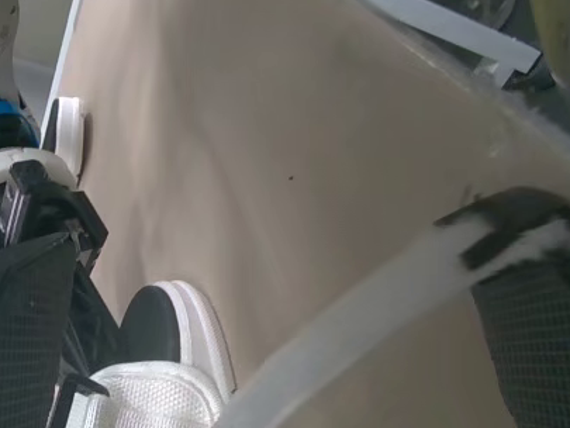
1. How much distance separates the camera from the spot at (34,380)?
around 2.9 inches
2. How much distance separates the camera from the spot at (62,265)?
around 3.6 inches
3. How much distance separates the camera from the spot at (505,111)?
around 3.7 inches
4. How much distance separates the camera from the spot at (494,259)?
around 3.3 inches
